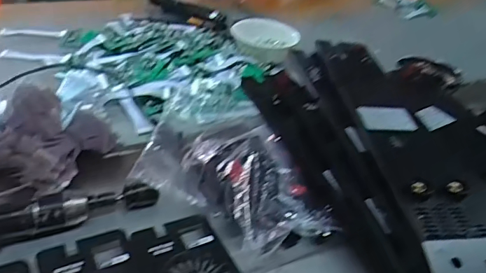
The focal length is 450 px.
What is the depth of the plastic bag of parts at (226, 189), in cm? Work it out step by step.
Opposite edges: (159, 121), (338, 230)
Real size: about 27.6 cm
Apparent size = sqrt((338 - 159)^2 + (230 - 121)^2) = 210 px
Depth = focal length * real size / apparent size = 450 * 27.6 / 210 = 59.1 cm
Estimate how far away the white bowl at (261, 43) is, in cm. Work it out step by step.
Opposite edges: (231, 26), (288, 52)
Real size: about 13.3 cm
Apparent size = sqrt((288 - 231)^2 + (52 - 26)^2) = 63 px
Depth = focal length * real size / apparent size = 450 * 13.3 / 63 = 95.0 cm
